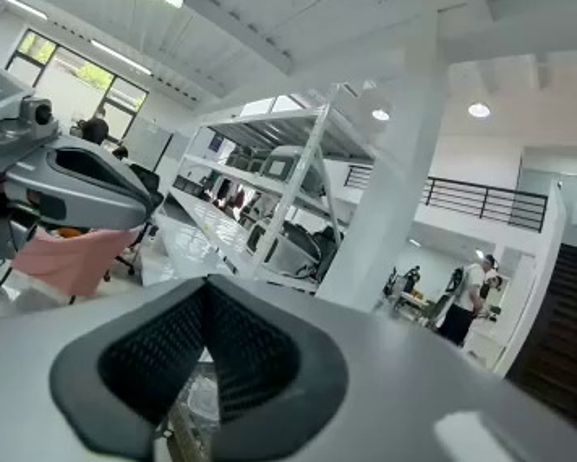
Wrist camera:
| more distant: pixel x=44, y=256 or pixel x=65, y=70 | pixel x=65, y=70 |
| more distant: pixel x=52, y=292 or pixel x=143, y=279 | pixel x=143, y=279 |
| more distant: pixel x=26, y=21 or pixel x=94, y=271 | pixel x=26, y=21 |
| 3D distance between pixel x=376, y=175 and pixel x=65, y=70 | 21.2 feet |
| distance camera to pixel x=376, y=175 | 4.6 feet |
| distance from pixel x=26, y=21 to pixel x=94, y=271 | 21.8 feet |
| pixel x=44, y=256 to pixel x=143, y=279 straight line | 3.9 feet |
